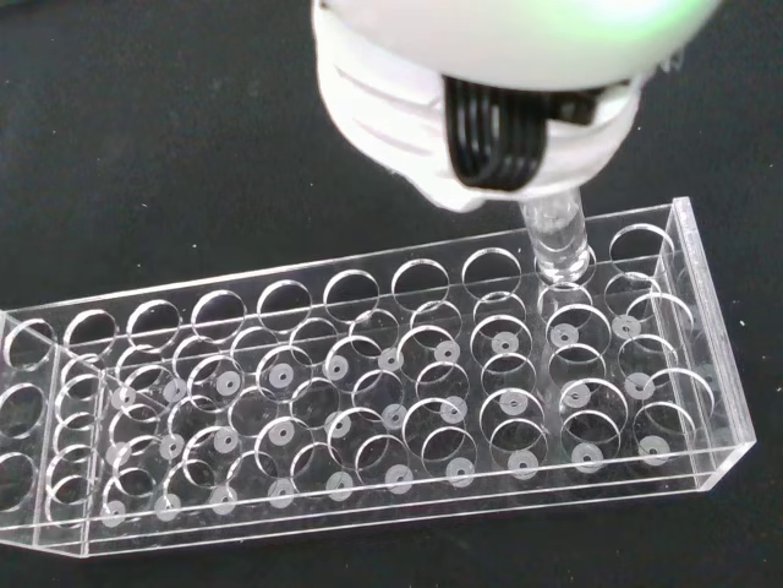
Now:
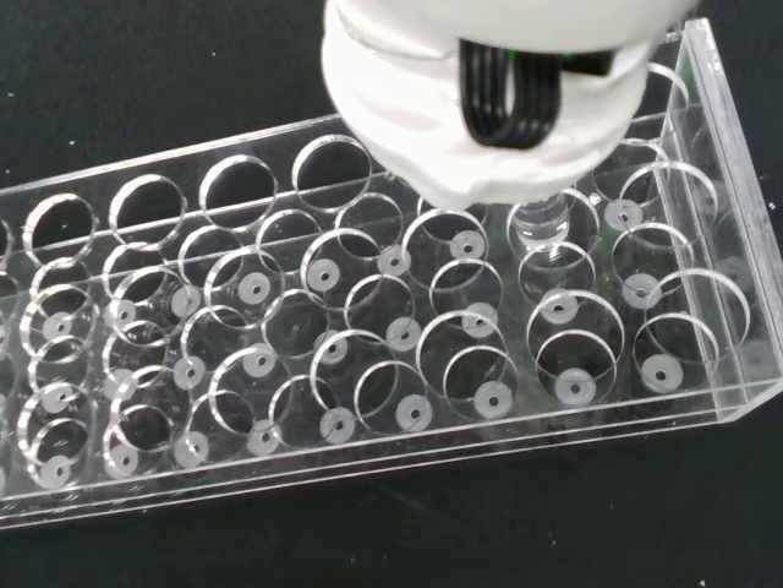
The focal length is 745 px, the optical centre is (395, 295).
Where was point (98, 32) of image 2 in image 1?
[219, 161]
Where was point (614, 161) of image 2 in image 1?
[620, 285]
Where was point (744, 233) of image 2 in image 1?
[710, 344]
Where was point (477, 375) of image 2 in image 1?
[512, 443]
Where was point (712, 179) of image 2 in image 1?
[690, 305]
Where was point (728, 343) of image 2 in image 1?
[702, 424]
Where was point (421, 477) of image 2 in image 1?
[466, 522]
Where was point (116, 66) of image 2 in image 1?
[233, 189]
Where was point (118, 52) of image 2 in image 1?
[234, 178]
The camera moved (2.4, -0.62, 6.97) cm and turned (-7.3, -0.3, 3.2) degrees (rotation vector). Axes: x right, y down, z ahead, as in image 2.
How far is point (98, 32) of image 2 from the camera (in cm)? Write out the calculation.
In image 1: (219, 161)
Lens distortion: small
Without the rotation = (219, 161) rotated by (7.3, 0.3, -3.2) degrees = (208, 71)
Disparity in x = 208 − 98 = 110 px
Pixels from centre = 208 − 395 = -187 px
Depth = (focal length × move right − pixels from centre × move ahead) / disparity = (745 × 2.4 − (-187) × 6.97) / 110 = (1788 − (-1303.39)) / 110 = 3091.39 / 110 = 28.1 cm
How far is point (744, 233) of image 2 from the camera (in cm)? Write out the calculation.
In image 1: (710, 344)
Lens distortion: small
Without the rotation = (710, 344) rotated by (7.3, 0.3, -3.2) degrees = (715, 231)
Disparity in x = 715 − 744 = -29 px
Pixels from centre = 715 − 395 = 320 px
Depth = (focal length × move right − pixels from centre × move ahead) / disparity = (745 × 2.4 − 320 × 6.97) / (-29) = (1788 − 2230.4) / (-29) = -442.4 / (-29) = 15.3 cm
